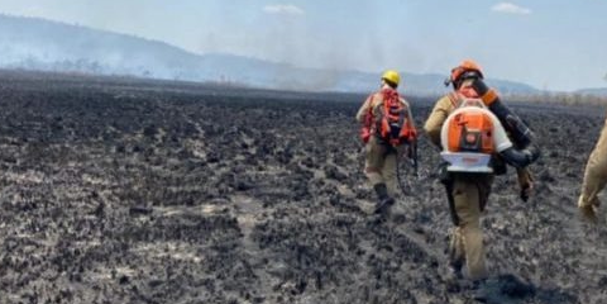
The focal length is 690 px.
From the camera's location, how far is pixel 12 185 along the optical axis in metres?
12.4

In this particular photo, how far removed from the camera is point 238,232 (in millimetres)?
9652

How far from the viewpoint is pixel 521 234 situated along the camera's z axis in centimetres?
962

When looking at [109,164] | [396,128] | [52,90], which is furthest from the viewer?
[52,90]

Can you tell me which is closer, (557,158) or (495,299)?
(495,299)

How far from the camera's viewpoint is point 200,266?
811cm

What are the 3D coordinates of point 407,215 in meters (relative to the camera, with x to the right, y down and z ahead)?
(1.66, 1.02, 10.86)

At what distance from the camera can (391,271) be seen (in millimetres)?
7984

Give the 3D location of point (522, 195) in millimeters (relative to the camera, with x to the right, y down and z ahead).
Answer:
(2285, 458, 6964)

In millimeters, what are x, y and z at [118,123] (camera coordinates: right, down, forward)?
(-5936, -931, 23739)

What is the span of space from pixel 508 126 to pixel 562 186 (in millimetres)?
7037

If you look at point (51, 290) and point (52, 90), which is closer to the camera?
point (51, 290)

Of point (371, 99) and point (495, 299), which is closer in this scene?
point (495, 299)

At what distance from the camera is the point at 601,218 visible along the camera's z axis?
10863 millimetres

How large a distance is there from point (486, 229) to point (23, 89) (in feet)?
141

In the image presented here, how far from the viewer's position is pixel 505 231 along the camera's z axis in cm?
982

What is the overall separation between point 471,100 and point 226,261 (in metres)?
3.42

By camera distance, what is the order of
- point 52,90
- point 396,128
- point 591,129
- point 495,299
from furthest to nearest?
point 52,90
point 591,129
point 396,128
point 495,299

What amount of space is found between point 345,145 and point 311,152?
2.10 meters

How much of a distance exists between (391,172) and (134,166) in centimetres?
620

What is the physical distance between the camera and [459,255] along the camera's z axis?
7.47 metres

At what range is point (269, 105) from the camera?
40.5 metres

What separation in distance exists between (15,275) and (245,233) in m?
2.96
